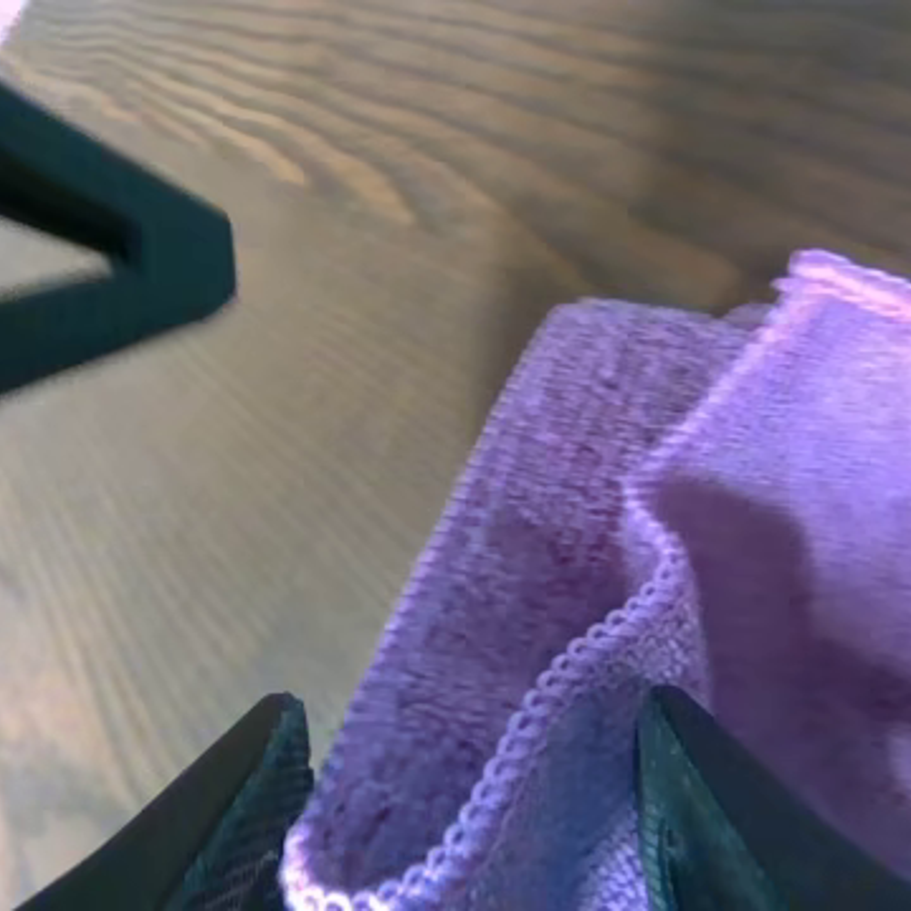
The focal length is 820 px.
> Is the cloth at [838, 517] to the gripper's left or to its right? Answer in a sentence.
I'd say right.
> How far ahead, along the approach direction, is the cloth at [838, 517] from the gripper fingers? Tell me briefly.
1.3 inches or so.
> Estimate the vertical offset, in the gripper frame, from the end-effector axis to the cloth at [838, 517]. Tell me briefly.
Estimate: 0.5 inches up.
